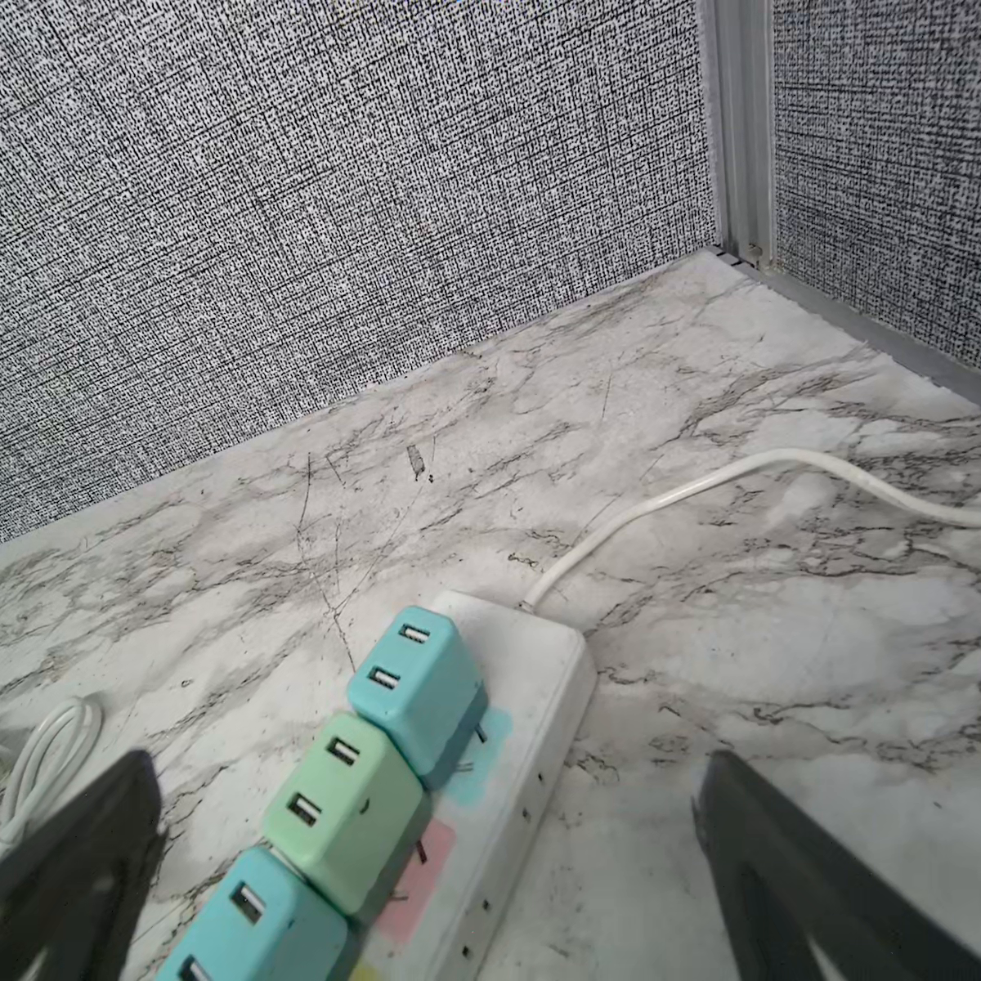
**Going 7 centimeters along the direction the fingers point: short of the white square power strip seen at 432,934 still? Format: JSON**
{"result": false}

